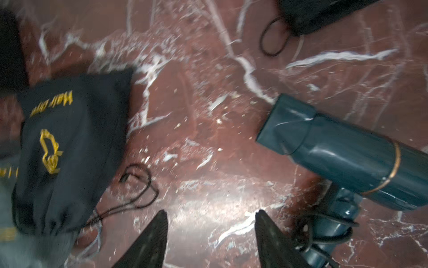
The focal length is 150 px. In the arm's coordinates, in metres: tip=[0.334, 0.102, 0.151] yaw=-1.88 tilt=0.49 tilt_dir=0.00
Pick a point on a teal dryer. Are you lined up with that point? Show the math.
Teal dryer: at (347, 162)
Where the gripper would land: (225, 167)
Error right in the image ≈ 0.127 m
Error up in the image ≈ 0.023 m
Image right, in the arm's axes = (cos(yaw), sin(yaw)) = (cos(-1.88), sin(-1.88)) = (-0.304, -0.953)
Image up, in the arm's axes = (-sin(yaw), cos(yaw)) = (0.953, -0.304)
Move = error right × image right + error up × image up = 0.127 × (-0.304, -0.953) + 0.023 × (0.953, -0.304) = (-0.017, -0.128) m
Goal = tip + move = (0.334, 0.102) + (-0.017, -0.128) = (0.317, -0.026) m
Distance to move = √((-0.017)² + (-0.128)²) = 0.129 m
Lined up (within 0.02 m)? 0.129 ≥ 0.02, so no
